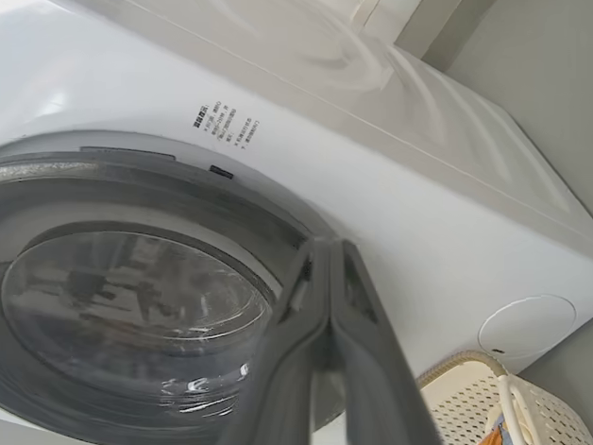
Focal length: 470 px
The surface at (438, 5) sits 39.2in from the camera.
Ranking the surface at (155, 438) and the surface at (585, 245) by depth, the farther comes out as the surface at (155, 438).
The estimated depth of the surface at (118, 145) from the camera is 13.4in.
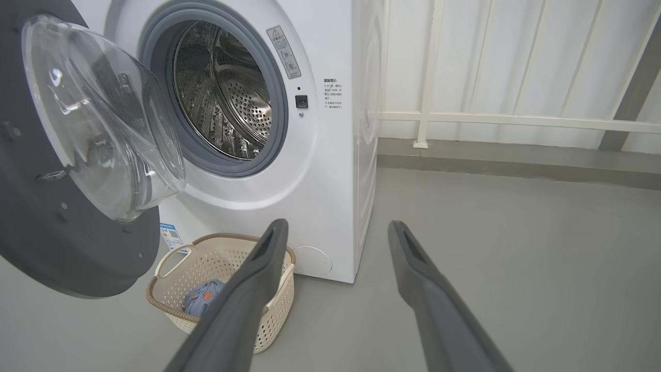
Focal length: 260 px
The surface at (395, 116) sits 45.4in from the camera.
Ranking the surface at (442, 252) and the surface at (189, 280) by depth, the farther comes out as the surface at (442, 252).
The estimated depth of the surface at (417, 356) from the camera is 18.1in.
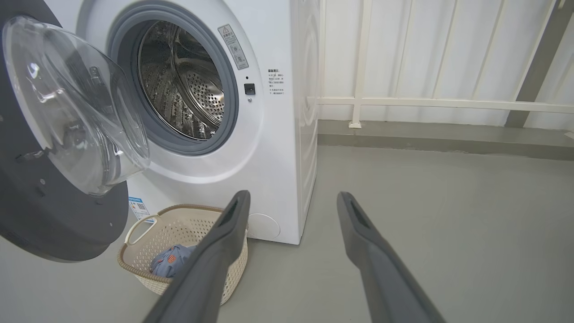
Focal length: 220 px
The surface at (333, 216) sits 28.2in from the camera.
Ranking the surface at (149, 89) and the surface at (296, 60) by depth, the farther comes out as the surface at (149, 89).
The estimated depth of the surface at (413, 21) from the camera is 38.0in.
